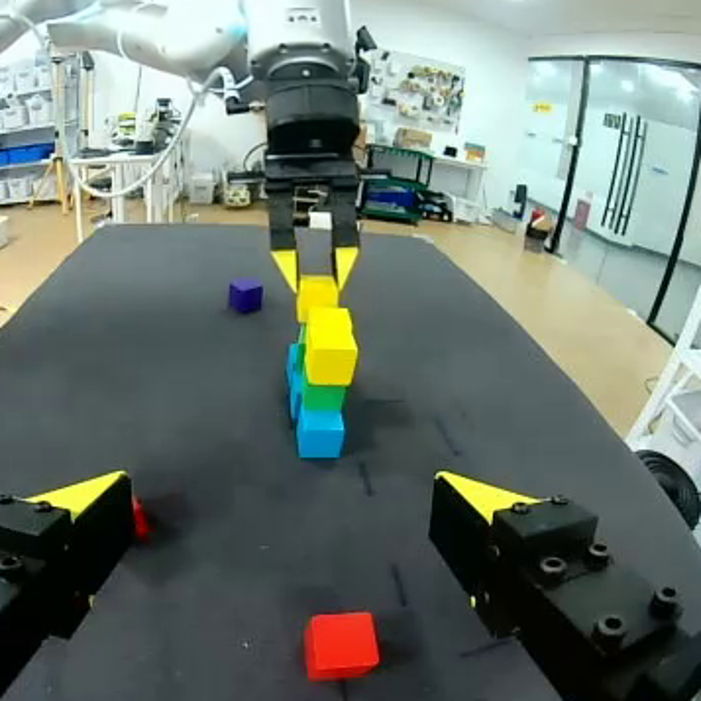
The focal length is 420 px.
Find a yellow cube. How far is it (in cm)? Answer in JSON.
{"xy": [330, 336], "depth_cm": 28.3}
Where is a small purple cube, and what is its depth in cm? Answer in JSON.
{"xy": [242, 289], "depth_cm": 47.8}
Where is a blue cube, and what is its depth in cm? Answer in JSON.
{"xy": [321, 431], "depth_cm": 28.9}
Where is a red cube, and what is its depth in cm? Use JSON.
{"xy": [344, 650], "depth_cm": 15.0}
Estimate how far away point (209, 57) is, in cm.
33.9
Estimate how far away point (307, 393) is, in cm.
29.4
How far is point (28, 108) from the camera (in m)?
3.188
